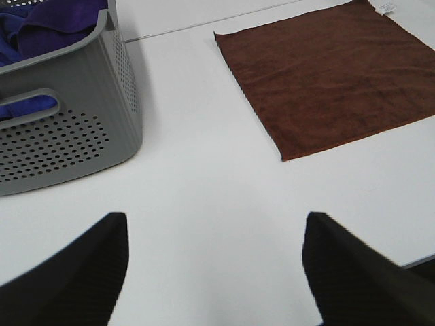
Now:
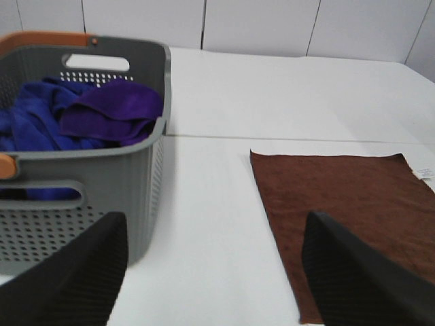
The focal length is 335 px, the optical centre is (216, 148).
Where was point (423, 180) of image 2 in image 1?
[385, 14]
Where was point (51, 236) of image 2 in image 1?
[49, 145]
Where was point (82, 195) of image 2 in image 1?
[57, 99]
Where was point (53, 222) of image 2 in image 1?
[45, 132]
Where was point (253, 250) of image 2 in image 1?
[233, 118]
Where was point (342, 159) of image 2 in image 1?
[306, 17]
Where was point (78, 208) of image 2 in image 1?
[60, 114]
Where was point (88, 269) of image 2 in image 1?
on the gripper
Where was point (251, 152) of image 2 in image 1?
[216, 34]
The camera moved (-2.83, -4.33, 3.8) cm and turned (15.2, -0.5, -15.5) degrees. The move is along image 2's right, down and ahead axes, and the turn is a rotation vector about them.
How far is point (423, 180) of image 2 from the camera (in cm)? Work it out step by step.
Same point in image 1: (385, 14)
Lens distortion: small
With the camera's turn undone = (385, 14) rotated by (-15.2, 0.5, 15.5) degrees = (397, 155)
Parallax in x = 397 - 423 = -26 px
Pixels from centre = 397 - 216 = 181 px
Depth = (focal length * move right - pixels from centre * move ahead) / parallax = (335 * (-2.83) - 181 * 3.8) / (-26) = (-948.05 - 687.8) / (-26) = -1635.85 / (-26) = 62.9 cm
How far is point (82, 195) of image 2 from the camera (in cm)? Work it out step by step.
Same point in image 1: (57, 99)
Lens distortion: small
With the camera's turn undone = (57, 99) rotated by (-15.2, 0.5, 15.5) degrees = (70, 148)
Parallax in y = 148 - 195 = -47 px
Pixels from centre = 148 - 148 = 0 px
Depth = (focal length * move down - pixels from centre * move ahead) / parallax = (335 * (-4.33) - 0 * 3.8) / (-47) = (-1450.55 - 0) / (-47) = -1450.55 / (-47) = 30.9 cm
